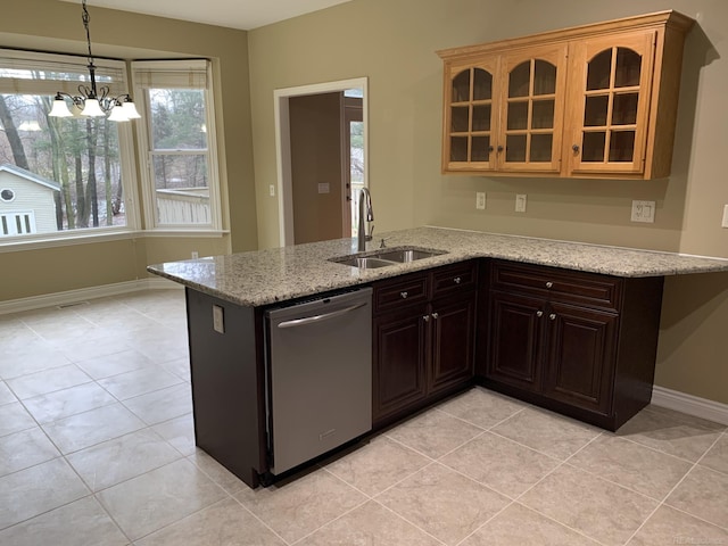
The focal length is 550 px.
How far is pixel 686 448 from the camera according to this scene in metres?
2.76

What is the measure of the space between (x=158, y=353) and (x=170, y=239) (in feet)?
7.04

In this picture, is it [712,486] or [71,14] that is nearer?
[712,486]

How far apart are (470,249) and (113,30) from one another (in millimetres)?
3751

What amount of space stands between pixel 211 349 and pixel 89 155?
13.0 feet

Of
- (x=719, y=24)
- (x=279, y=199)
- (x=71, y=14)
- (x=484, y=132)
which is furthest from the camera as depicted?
(x=279, y=199)

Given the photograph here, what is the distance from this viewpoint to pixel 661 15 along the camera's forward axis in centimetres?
265

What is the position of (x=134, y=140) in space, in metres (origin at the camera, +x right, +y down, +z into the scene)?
(-2.38, -1.37, 5.71)

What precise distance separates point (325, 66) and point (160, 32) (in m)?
1.60

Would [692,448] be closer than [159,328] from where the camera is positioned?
Yes

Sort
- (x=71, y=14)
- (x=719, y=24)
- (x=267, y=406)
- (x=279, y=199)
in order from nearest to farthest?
1. (x=267, y=406)
2. (x=719, y=24)
3. (x=71, y=14)
4. (x=279, y=199)

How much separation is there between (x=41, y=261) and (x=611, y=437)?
5.10 meters

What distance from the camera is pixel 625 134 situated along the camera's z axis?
2.92 metres

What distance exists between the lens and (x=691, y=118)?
291 centimetres

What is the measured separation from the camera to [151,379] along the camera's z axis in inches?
143

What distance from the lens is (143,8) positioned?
478cm

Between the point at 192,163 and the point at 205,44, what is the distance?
46.7 inches

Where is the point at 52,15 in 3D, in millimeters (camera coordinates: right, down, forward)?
(-2533, -2098, 4484)

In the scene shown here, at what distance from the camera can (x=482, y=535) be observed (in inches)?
83.7

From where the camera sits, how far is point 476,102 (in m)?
3.45

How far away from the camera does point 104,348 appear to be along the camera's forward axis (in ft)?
13.8

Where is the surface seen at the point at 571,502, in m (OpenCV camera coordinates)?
(0.88, 0.97, 2.33)
